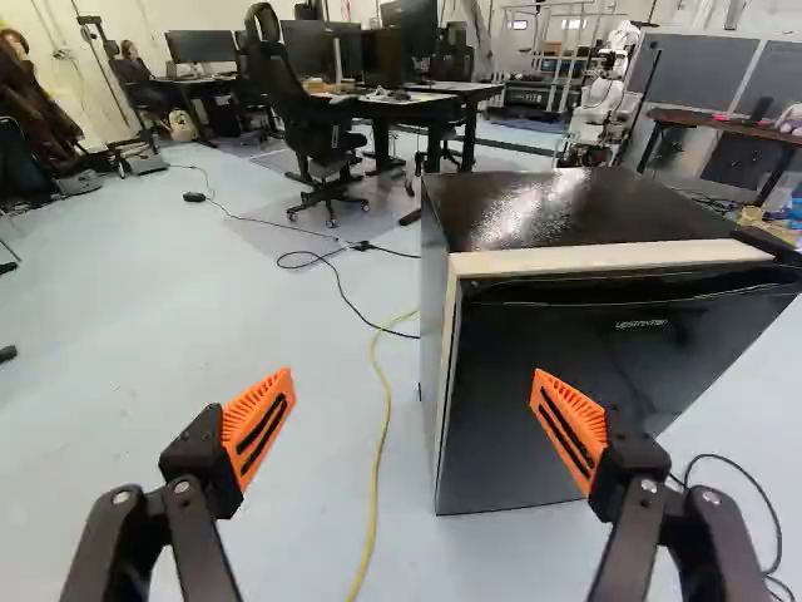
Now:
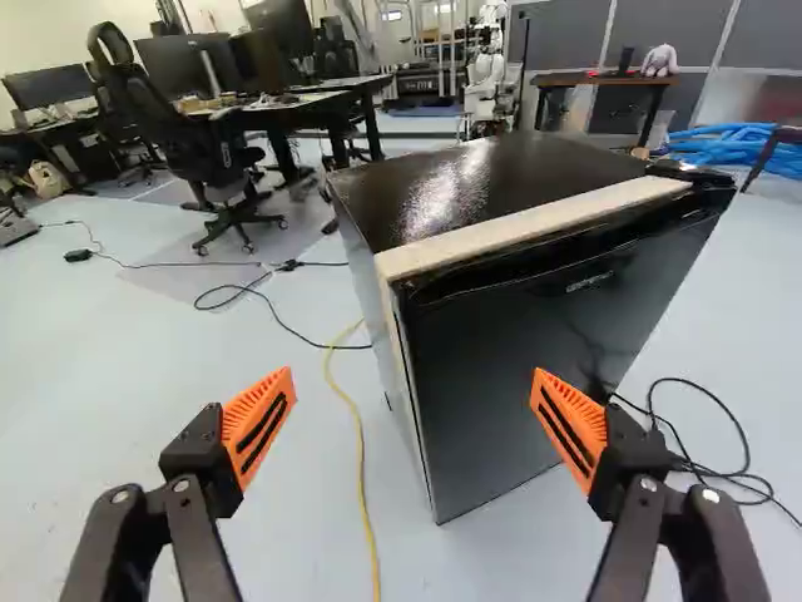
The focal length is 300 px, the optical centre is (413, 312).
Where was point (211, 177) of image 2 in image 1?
[317, 154]
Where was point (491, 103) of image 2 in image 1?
[599, 128]
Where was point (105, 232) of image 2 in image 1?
[219, 182]
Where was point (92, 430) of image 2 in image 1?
[174, 343]
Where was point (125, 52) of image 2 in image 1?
[274, 31]
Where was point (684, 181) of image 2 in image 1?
[767, 252]
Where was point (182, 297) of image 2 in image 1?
[268, 253]
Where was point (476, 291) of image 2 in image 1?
[532, 305]
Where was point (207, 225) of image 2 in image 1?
[302, 195]
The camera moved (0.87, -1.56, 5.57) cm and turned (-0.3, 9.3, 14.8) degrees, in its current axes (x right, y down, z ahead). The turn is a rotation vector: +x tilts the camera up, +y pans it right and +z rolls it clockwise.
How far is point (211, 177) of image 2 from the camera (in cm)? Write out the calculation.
Match in image 1: (317, 154)
Lens distortion: small
Corrected for the turn = (317, 154) rotated by (0.3, -9.3, -14.8) degrees = (218, 178)
Shift in x = 218 − 211 = 7 px, too small to triangulate
Estimated depth ≈ 165.5 cm
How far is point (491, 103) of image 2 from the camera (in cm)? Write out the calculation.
Match in image 1: (599, 128)
Lens distortion: small
Corrected for the turn = (599, 128) rotated by (0.3, -9.3, -14.8) degrees = (490, 106)
Shift in y = 106 − 103 = 3 px, too small to triangulate
Estimated depth ≈ 265.0 cm
